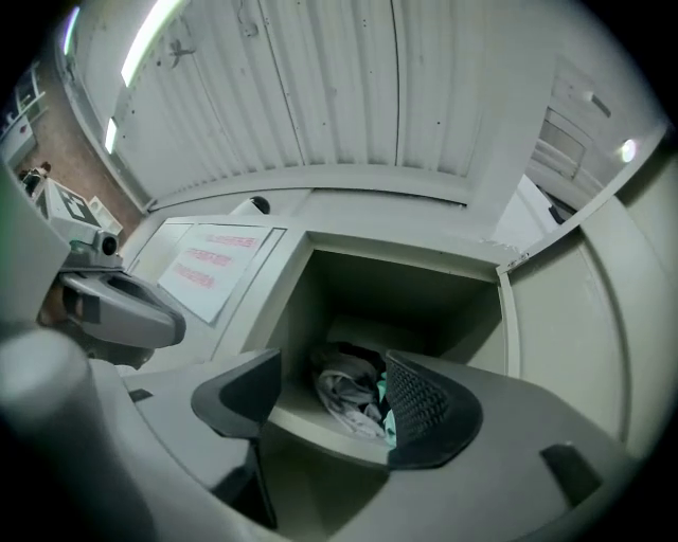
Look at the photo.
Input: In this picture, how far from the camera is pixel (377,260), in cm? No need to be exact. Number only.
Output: 20
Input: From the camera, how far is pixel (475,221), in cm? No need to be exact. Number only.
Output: 76
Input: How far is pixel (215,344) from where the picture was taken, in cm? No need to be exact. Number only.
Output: 13
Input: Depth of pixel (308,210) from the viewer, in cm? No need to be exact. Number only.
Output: 102
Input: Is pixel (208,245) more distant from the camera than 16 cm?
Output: yep
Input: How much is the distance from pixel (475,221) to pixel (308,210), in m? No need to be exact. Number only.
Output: 1.05
